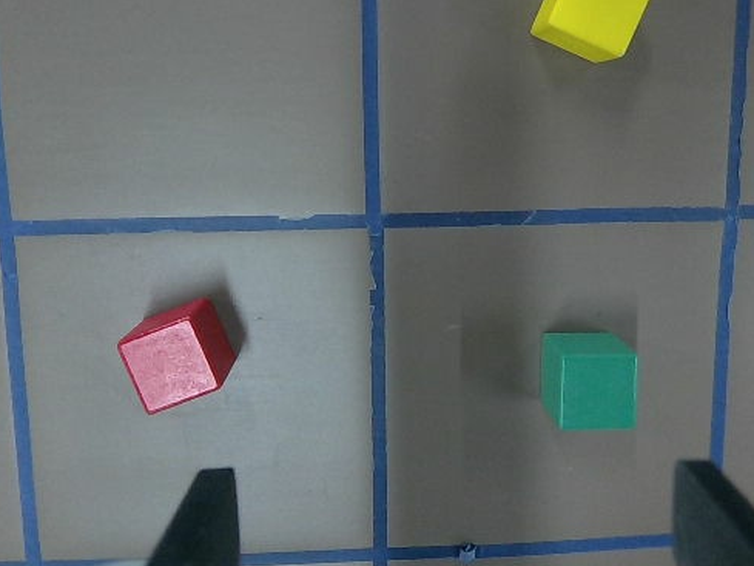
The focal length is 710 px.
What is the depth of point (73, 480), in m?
0.47
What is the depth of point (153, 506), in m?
0.47
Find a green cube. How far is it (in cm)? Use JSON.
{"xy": [586, 367], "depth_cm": 42.1}
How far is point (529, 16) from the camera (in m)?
0.41
